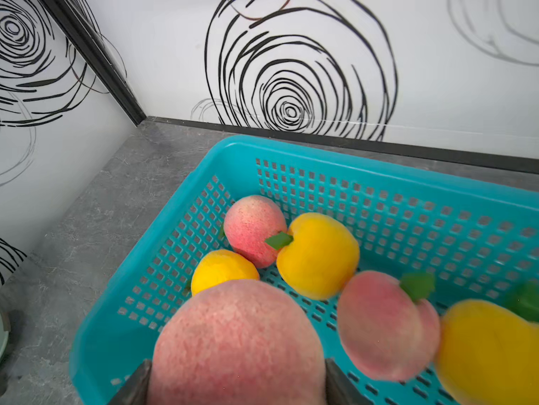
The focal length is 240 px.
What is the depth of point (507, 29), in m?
0.221
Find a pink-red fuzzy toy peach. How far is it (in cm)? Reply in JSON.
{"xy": [238, 361], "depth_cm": 7.2}
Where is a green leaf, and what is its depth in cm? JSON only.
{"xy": [418, 283], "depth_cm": 16.7}
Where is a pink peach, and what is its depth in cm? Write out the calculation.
Position in the image: (389, 327)
Endpoints: (357, 368), (408, 294)
Size in pixels = √((408 - 357)² + (368 - 294)²) = 90 px
Real size ≈ 6.3 cm
Depth = focal length · real size / size in pixels = 240 · 6.3 / 90 = 16.8 cm
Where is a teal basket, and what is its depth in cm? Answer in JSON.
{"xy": [489, 235], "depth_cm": 17.0}
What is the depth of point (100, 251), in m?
0.407
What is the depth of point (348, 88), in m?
0.332
